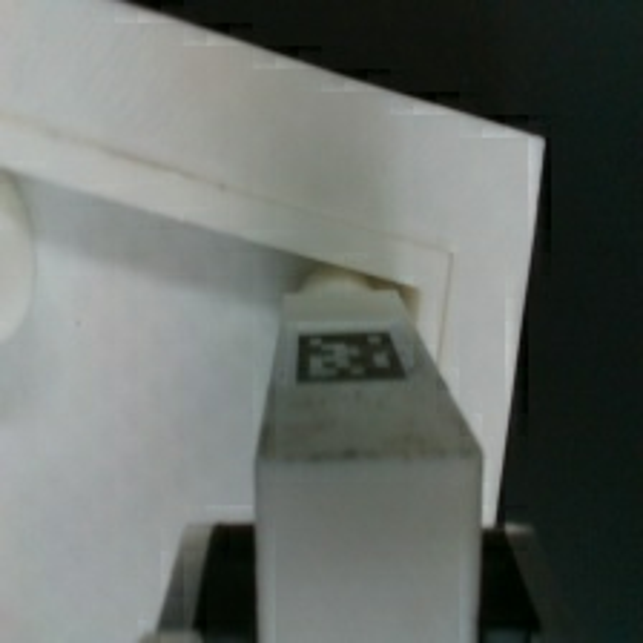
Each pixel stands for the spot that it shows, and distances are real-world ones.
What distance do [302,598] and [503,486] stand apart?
0.116 meters

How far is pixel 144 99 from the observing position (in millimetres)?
118

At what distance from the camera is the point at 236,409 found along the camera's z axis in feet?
0.488

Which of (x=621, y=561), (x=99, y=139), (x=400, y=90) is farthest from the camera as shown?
(x=621, y=561)

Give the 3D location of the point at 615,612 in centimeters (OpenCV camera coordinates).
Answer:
(10.5, 6.0, 16.4)

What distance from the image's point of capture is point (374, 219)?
121 mm

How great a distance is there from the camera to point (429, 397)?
0.236 ft

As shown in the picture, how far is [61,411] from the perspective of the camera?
14.9 centimetres

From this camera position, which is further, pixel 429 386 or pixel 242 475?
pixel 242 475

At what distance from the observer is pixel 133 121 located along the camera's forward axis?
0.119 metres

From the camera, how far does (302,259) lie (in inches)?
5.19

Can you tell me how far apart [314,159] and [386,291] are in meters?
0.028

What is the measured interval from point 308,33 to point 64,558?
0.128 metres

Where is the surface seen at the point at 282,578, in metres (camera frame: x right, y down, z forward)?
(-0.006, 0.020, 0.061)

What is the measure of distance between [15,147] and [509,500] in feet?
0.533

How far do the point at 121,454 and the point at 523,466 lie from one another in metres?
0.136

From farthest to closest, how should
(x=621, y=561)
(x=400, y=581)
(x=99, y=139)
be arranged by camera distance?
(x=621, y=561), (x=99, y=139), (x=400, y=581)

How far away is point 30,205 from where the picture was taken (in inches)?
5.50

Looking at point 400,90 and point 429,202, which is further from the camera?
point 400,90

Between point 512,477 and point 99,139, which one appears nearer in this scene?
point 99,139

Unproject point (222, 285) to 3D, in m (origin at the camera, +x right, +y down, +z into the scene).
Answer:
(-0.033, -0.005, 0.144)

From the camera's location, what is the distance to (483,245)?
0.122m

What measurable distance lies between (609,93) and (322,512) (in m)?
0.133
